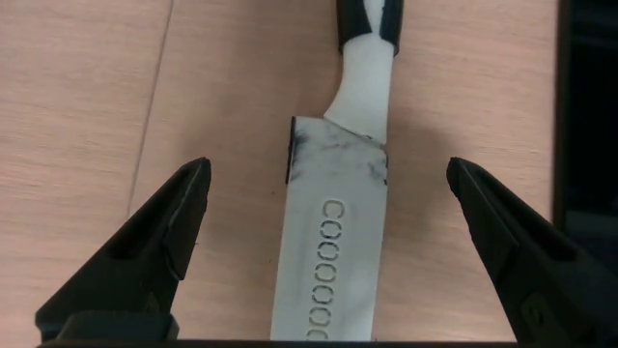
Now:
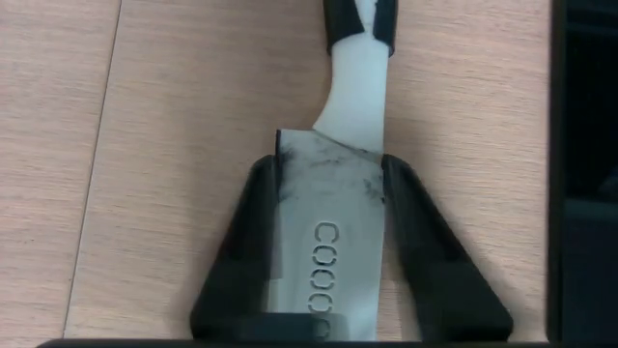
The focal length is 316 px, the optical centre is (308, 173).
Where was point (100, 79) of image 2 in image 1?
[152, 68]
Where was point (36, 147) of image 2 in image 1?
[95, 125]
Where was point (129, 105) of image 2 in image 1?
[176, 91]
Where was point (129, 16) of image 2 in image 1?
[178, 15]
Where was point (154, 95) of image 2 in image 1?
[198, 83]
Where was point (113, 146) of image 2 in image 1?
[160, 126]
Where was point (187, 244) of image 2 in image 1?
[222, 213]
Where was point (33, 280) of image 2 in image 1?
[89, 239]
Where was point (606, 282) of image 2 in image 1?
[604, 265]
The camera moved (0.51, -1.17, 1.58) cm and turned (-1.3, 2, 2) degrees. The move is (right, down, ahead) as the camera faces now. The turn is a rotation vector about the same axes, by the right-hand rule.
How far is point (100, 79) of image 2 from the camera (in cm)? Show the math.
Match in image 1: (152, 68)
Lens distortion: small
Corrected for the turn = (152, 68) rotated by (1.3, -2, -2) degrees = (133, 64)
Shift in x = 133 - 100 = 33 px
Pixels from centre = 133 - 308 = -175 px
Depth = (focal length * move right - pixels from centre * move ahead) / shift = (316 * 0.51 - (-175) * 1.58) / 33 = (161.16 - (-276.5)) / 33 = 437.66 / 33 = 13.3 cm
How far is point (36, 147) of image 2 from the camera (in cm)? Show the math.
Match in image 1: (95, 125)
Lens distortion: small
Corrected for the turn = (95, 125) rotated by (1.3, -2, -2) degrees = (76, 124)
Shift in x = 76 - 36 = 40 px
Pixels from centre = 76 - 308 = -232 px
Depth = (focal length * move right - pixels from centre * move ahead) / shift = (316 * 0.51 - (-232) * 1.58) / 40 = (161.16 - (-366.56)) / 40 = 527.72 / 40 = 13.2 cm
